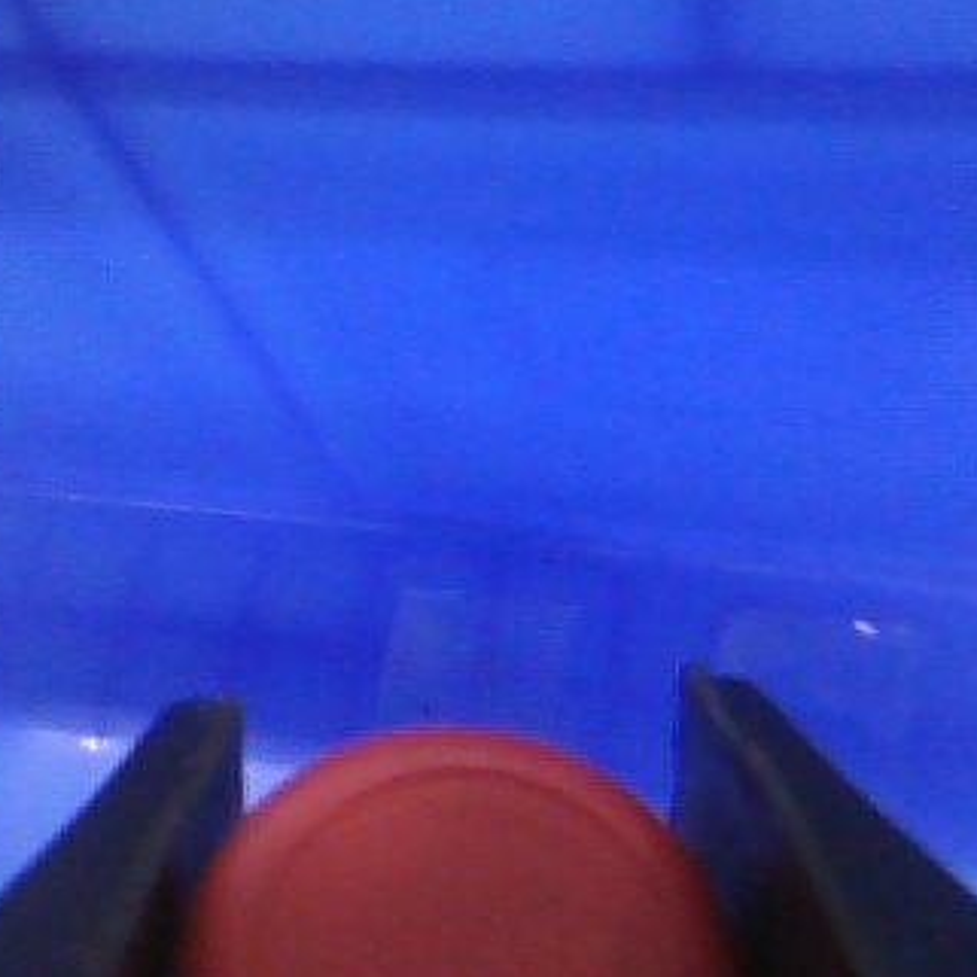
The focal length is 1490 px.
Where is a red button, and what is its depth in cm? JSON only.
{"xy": [458, 954], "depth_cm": 8.7}
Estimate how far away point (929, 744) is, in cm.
22.4
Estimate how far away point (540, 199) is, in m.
0.160
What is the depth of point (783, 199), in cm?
15.1
